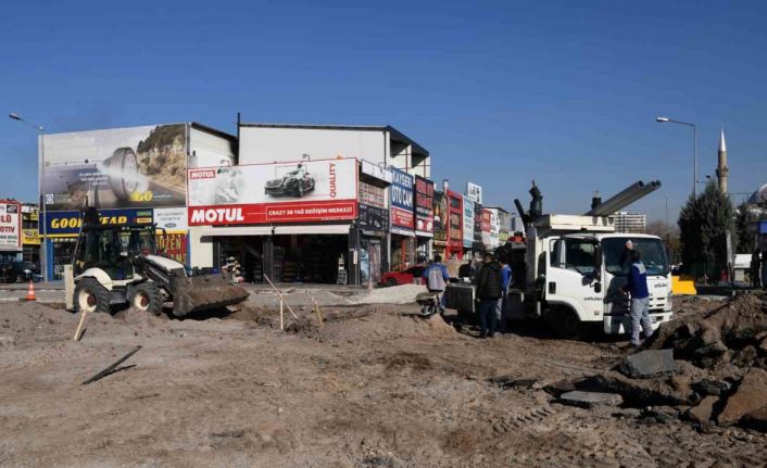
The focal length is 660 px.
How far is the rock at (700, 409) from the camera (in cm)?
631.6
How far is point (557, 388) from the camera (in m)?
7.742
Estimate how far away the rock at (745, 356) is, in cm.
808.6
